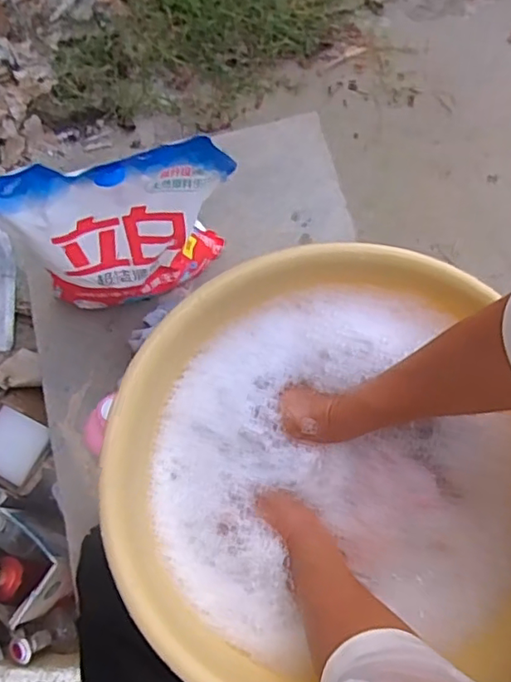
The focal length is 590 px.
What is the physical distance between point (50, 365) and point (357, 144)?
1.10 m

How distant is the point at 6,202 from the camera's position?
0.80 m

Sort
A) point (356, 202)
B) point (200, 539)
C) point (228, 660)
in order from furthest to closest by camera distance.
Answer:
point (356, 202) > point (200, 539) > point (228, 660)

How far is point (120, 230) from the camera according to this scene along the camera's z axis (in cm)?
90.4

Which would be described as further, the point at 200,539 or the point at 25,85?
the point at 25,85

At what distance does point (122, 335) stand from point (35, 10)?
1362 mm

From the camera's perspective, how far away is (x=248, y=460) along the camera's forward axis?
1.653 ft

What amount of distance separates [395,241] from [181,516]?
4.142 ft

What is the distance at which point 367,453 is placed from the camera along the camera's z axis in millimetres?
515

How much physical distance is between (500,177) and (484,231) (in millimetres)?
187

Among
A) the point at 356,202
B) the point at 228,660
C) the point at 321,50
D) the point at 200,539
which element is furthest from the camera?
the point at 321,50

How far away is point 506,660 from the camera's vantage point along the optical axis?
442 millimetres

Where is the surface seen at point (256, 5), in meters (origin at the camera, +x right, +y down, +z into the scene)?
(0.004, -0.986, 1.804)

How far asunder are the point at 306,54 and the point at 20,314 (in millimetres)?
1130

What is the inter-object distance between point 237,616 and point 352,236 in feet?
2.75

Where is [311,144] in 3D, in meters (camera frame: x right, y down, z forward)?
(0.115, -0.399, 1.227)

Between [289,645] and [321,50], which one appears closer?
[289,645]

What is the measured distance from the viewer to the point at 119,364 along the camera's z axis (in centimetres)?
109.8

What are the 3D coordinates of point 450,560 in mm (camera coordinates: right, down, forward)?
(164, 186, 480)

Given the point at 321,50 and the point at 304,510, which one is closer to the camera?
the point at 304,510

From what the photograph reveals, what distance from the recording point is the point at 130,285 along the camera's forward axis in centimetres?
99.2

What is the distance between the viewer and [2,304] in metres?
1.56

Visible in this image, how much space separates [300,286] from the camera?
0.53 metres
